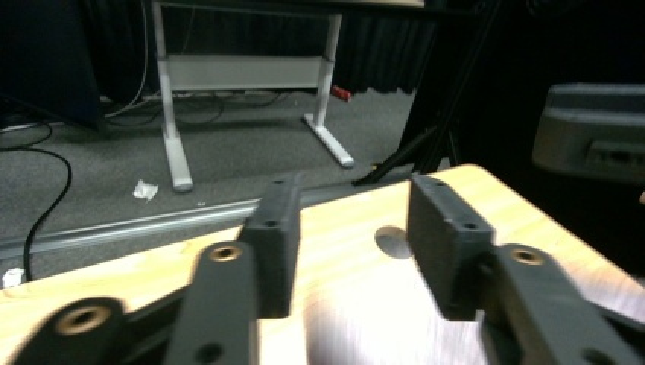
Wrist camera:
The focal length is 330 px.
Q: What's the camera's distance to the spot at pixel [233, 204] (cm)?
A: Roughly 122.4 cm.
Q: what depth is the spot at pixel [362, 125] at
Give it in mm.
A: That's 1969 mm.
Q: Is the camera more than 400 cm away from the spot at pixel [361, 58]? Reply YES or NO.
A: NO
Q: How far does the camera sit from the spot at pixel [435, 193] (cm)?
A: Around 9.1 cm.
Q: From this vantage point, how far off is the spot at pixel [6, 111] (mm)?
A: Maybe 1431 mm.
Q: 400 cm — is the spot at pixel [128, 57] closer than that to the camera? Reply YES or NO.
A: YES
